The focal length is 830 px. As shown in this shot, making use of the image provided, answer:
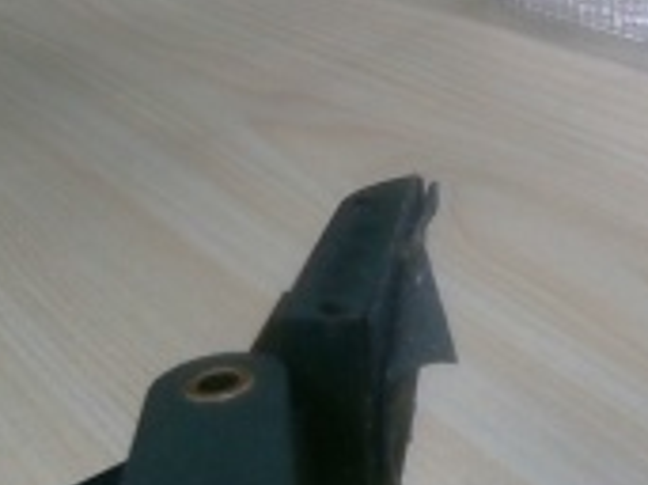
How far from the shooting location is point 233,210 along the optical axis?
0.262 metres

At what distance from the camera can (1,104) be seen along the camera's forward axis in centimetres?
34.0

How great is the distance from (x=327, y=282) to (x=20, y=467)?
0.465ft

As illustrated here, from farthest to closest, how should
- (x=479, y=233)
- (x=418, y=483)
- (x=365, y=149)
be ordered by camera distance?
(x=365, y=149) > (x=479, y=233) > (x=418, y=483)

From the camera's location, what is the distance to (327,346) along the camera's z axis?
0.240 feet

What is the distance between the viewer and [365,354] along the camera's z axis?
2.87 inches

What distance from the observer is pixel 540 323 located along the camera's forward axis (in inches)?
7.96

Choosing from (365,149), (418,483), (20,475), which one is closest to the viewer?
(418,483)

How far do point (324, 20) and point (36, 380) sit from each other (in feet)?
0.684

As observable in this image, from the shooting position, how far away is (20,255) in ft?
0.855

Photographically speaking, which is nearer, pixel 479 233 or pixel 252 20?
pixel 479 233

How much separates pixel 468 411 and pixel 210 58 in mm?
212

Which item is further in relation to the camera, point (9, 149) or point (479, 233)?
point (9, 149)

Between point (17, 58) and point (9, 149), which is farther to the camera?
point (17, 58)

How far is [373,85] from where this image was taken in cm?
31.3

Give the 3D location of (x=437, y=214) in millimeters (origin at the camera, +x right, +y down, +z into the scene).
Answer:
(34, -8, 244)

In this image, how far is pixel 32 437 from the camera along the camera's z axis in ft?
0.670

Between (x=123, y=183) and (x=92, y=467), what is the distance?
0.112 m

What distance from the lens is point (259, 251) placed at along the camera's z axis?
24.3 cm

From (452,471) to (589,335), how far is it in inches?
1.96

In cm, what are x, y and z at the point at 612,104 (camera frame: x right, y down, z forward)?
(10.2, -4.9, 27.9)

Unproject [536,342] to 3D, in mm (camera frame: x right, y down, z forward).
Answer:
(52, 25, 198)

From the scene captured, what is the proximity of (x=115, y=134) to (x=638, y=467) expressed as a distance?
21.5 cm
